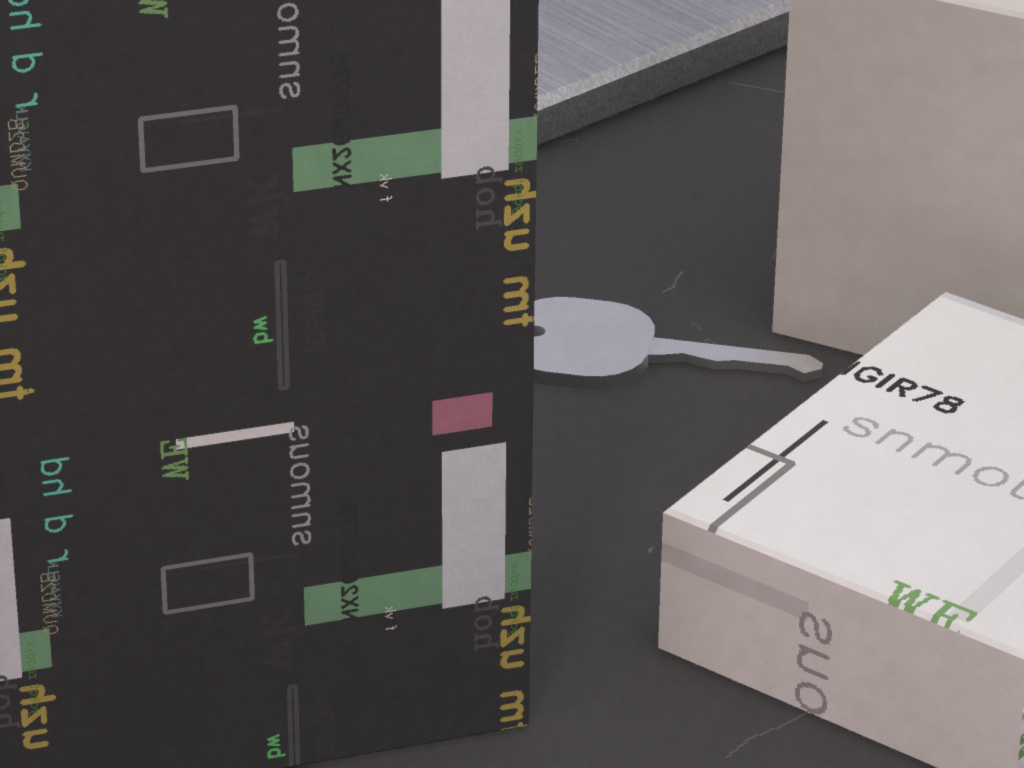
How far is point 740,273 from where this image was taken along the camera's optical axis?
2.365ft

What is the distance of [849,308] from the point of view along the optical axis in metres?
0.690

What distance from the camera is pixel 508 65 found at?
0.530 meters

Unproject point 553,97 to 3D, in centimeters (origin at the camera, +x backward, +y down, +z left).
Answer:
(-76.0, -5.9, -0.9)

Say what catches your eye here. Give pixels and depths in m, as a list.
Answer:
- key [628,345]: 0.691 m

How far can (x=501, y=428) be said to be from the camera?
1.846ft

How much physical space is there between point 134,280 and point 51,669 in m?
0.068

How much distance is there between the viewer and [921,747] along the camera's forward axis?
1.922ft

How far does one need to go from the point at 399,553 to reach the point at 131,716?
0.049m

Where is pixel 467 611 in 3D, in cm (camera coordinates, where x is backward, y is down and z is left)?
(-57.9, 3.6, 0.7)

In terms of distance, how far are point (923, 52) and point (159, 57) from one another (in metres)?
0.189

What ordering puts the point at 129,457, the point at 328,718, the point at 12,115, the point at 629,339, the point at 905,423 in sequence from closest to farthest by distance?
the point at 12,115
the point at 129,457
the point at 328,718
the point at 905,423
the point at 629,339

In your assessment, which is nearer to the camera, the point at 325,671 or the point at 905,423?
the point at 325,671

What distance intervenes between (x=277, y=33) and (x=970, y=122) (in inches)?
7.20

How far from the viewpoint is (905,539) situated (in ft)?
1.939

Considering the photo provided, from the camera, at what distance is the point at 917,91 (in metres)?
0.661

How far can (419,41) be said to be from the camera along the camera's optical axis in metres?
0.524

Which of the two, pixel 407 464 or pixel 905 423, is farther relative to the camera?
pixel 905 423
